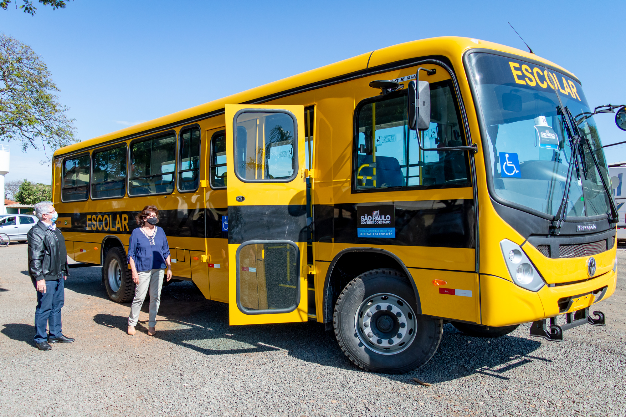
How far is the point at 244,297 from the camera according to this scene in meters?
4.82

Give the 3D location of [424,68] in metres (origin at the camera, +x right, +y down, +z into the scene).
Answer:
(1.01, -1.27, 3.94)

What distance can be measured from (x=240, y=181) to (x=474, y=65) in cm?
261

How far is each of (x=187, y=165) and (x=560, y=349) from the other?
540cm

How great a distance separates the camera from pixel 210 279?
5.99m

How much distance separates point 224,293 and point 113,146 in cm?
423

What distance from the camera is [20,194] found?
58.9 metres

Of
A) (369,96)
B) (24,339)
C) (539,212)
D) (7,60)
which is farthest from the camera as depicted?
(7,60)

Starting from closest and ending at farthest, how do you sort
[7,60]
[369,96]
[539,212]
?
1. [539,212]
2. [369,96]
3. [7,60]

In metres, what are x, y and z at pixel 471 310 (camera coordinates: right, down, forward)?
(1.30, 0.84, 3.56)

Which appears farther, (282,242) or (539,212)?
(282,242)

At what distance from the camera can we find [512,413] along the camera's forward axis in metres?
3.35

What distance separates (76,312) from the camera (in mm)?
7055

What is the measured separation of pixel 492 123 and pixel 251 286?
2951mm

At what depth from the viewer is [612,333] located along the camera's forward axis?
211 inches

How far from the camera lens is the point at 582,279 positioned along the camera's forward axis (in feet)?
12.5

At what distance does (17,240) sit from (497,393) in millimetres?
28246

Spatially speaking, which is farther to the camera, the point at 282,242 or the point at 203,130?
the point at 203,130

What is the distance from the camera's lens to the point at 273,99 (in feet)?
17.4

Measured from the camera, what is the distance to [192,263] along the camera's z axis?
640cm

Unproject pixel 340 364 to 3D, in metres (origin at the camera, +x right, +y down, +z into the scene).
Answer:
(0.28, 1.61, 4.46)

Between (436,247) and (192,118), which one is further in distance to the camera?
(192,118)

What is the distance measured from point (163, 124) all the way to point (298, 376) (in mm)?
4691
